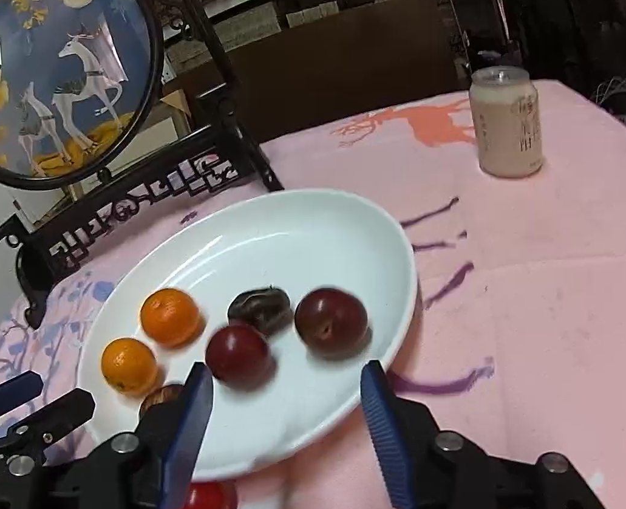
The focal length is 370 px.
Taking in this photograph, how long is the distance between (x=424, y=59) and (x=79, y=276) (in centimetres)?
97.3

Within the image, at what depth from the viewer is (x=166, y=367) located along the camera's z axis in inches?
9.89

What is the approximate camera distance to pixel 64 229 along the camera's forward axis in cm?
42.5

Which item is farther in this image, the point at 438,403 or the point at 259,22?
the point at 259,22

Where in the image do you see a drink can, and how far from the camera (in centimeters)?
(506, 123), 26.6 centimeters

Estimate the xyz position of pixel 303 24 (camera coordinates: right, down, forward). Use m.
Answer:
(-0.016, -0.654, 0.918)

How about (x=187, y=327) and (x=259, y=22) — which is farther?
(x=259, y=22)

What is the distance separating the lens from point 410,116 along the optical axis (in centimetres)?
46.8

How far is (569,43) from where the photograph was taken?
1407 millimetres

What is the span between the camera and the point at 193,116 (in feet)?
3.622

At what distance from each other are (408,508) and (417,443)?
0.057 feet

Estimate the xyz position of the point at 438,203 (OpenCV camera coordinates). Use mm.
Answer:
(106, -44, 302)

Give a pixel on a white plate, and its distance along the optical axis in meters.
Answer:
(295, 232), 0.315 meters

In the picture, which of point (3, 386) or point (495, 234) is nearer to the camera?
point (3, 386)

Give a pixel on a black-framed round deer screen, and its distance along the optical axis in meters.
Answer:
[52, 75], 0.326 meters

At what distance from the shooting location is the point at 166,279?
32.2cm

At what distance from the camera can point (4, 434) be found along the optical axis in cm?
24.9

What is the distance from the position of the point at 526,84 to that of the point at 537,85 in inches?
10.64

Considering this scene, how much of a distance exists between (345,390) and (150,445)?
12.7 cm

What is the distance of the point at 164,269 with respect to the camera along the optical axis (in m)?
0.326
